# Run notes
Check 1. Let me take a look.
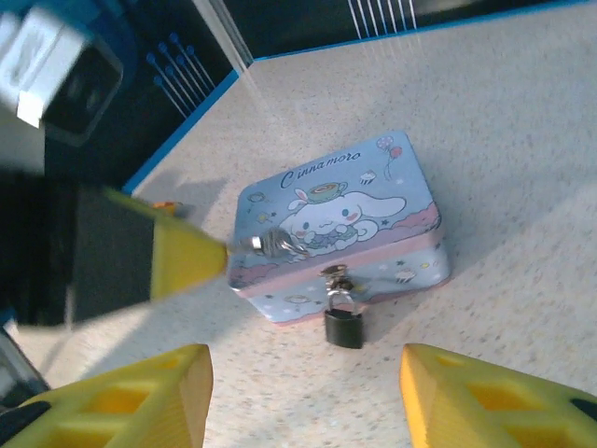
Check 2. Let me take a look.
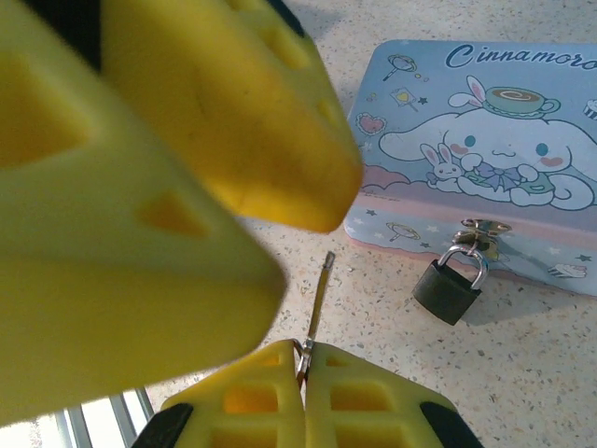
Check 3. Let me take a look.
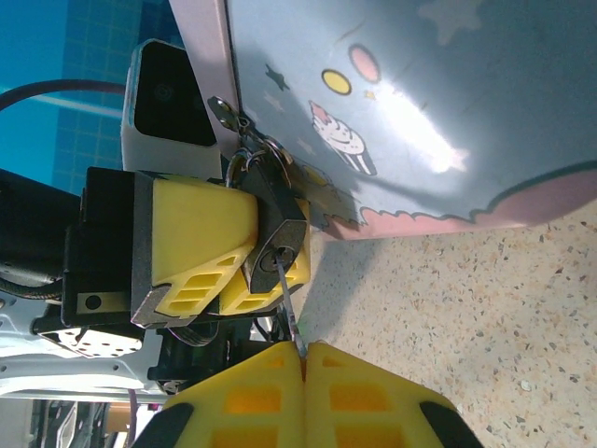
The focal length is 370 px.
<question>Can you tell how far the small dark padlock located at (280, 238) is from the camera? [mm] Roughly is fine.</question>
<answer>The small dark padlock located at (280, 238) has a depth from the camera of 107 mm.</answer>
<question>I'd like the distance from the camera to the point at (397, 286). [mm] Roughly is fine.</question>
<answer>In camera coordinates, the point at (397, 286) has a depth of 246 mm.</answer>
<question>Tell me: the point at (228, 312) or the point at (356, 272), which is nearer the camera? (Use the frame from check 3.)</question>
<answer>Comparing the point at (228, 312) with the point at (356, 272), the nearer to the camera is the point at (228, 312).</answer>
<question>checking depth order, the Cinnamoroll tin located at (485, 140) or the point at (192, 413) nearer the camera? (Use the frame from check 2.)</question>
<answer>For the Cinnamoroll tin located at (485, 140) versus the point at (192, 413), closer to the camera is the point at (192, 413).</answer>
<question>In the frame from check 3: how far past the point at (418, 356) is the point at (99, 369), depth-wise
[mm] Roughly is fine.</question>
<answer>The front-to-back separation from the point at (418, 356) back to the point at (99, 369) is 150 mm.</answer>
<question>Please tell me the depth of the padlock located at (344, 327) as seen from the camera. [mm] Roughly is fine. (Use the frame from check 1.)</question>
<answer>The padlock located at (344, 327) has a depth from the camera of 289 mm.</answer>
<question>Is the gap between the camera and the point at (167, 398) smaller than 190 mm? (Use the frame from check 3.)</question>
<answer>nope</answer>
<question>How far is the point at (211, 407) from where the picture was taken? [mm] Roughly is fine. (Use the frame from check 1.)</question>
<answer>The range from the camera to the point at (211, 407) is 319 mm.</answer>
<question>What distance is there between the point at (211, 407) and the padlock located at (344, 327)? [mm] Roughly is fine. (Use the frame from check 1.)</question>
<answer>The real-world distance between the point at (211, 407) and the padlock located at (344, 327) is approximately 141 mm.</answer>
